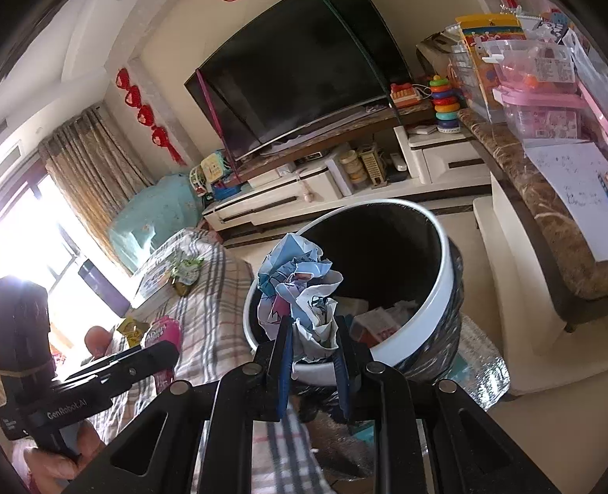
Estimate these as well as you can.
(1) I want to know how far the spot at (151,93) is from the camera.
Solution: 1.437m
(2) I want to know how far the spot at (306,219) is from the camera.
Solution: 1.414m
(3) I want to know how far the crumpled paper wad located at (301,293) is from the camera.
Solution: 0.116m
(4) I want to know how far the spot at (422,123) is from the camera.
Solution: 0.887m
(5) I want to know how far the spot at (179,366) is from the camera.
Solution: 0.262m
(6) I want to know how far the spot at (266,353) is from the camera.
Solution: 0.087m
